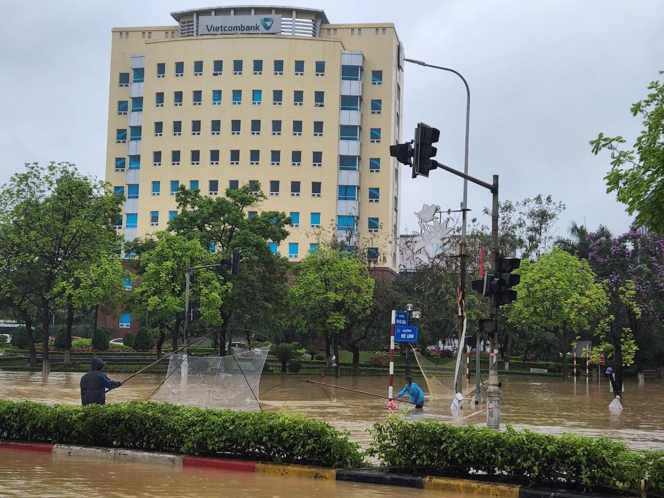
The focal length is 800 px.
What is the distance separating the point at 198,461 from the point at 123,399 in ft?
58.4

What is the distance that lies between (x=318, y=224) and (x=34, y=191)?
103 feet

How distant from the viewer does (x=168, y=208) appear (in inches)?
3127

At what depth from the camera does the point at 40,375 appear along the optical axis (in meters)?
45.5

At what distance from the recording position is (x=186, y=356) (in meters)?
20.1

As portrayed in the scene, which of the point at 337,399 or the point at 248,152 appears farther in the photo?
the point at 248,152

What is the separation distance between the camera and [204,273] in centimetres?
5009

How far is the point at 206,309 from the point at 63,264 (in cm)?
1047

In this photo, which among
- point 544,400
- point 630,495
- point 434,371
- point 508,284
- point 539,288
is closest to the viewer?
point 630,495

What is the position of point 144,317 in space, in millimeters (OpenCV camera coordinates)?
(-16089, 5853, 68688)

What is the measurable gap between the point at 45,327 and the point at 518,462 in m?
44.7

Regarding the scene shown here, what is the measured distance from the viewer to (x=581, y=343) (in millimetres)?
64188

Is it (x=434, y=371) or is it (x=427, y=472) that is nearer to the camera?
(x=427, y=472)

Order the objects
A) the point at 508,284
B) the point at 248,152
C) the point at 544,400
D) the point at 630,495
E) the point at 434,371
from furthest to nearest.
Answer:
1. the point at 248,152
2. the point at 544,400
3. the point at 434,371
4. the point at 508,284
5. the point at 630,495

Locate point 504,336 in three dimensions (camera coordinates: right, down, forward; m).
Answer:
(15.27, 7.77, 71.06)

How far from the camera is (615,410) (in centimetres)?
3122

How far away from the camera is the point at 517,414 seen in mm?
28391

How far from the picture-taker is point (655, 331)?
64688 mm

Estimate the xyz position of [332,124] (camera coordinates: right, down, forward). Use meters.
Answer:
(0.08, -12.14, 78.38)

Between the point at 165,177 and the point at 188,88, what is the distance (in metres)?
9.10

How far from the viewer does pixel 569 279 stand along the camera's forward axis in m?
60.2

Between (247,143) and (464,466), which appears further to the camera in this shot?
(247,143)

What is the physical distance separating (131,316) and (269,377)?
34.5m
